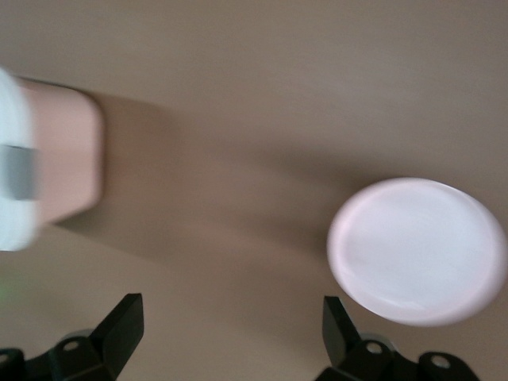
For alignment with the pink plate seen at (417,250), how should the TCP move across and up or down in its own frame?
It's 21.5 cm right and 3.9 cm down in the gripper's frame.
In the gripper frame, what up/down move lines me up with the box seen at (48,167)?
The gripper's vertical error to the box seen at (48,167), expressed in its own frame, is 6.4 cm up.
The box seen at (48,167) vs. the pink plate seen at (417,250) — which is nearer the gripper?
Pretty sure it's the pink plate.
